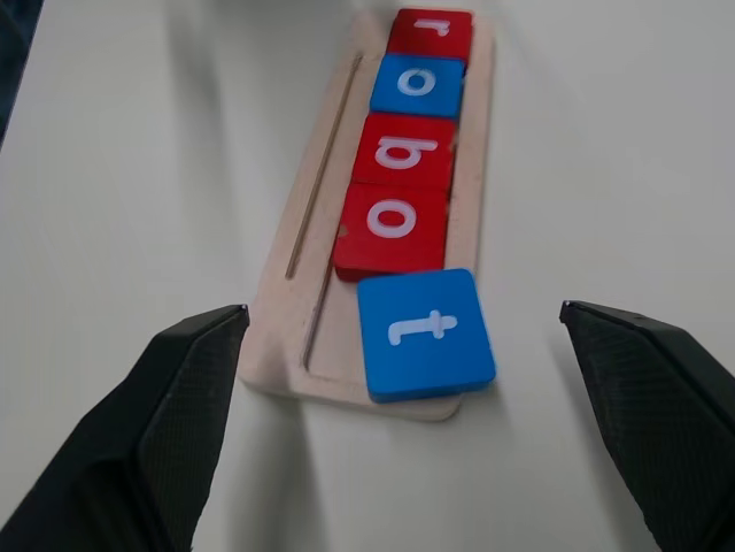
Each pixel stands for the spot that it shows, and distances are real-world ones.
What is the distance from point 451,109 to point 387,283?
7.8 cm

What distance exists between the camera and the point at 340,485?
0.394 ft

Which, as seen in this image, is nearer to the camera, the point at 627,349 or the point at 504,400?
the point at 627,349

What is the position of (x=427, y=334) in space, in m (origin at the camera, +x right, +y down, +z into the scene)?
(0.017, 0.015, 0.115)

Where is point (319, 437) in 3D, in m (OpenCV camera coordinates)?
(-0.012, 0.045, 0.125)

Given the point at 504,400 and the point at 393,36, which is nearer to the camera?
the point at 504,400

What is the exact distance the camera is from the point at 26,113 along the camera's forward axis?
0.636ft

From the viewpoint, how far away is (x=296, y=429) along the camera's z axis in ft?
0.413

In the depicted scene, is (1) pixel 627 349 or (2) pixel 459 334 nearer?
(1) pixel 627 349

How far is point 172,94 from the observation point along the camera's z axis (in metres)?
0.199

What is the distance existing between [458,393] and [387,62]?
12.9 centimetres

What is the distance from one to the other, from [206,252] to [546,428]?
120mm

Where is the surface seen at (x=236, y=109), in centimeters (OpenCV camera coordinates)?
(-5.3, -7.0, 19.1)

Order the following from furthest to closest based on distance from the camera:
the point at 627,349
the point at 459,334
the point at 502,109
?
the point at 502,109 > the point at 459,334 > the point at 627,349

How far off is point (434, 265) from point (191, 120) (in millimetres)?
126

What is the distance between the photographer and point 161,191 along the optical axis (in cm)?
17.1

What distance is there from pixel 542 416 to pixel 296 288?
0.080m

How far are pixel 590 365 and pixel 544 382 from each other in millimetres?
37

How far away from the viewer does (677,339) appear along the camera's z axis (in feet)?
0.238

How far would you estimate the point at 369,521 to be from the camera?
116mm

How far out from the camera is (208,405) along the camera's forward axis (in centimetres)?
7.7

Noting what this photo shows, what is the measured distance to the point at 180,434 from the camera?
6.6 centimetres

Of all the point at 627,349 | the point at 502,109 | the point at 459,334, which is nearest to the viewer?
the point at 627,349
